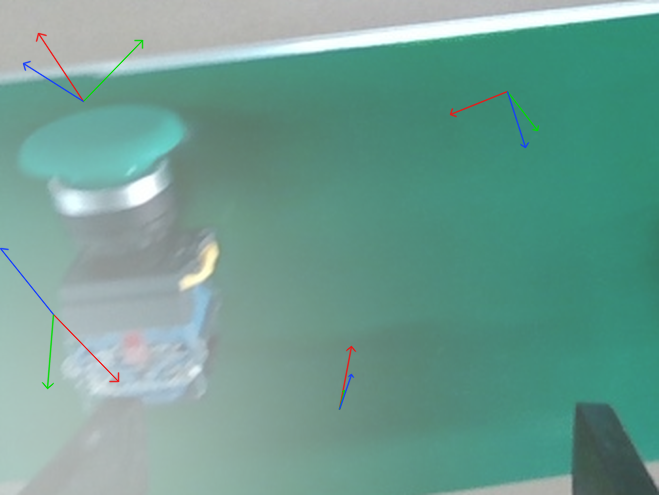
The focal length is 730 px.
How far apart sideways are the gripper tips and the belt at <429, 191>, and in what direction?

right by 1.6 centimeters

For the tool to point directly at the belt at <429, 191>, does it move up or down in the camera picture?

up

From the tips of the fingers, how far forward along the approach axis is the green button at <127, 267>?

~3.5 centimeters

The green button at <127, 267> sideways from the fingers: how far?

left by 6.6 centimeters

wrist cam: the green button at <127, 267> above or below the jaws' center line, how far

up by 2.6 centimeters

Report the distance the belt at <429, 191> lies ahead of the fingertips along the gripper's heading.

~5.7 centimeters

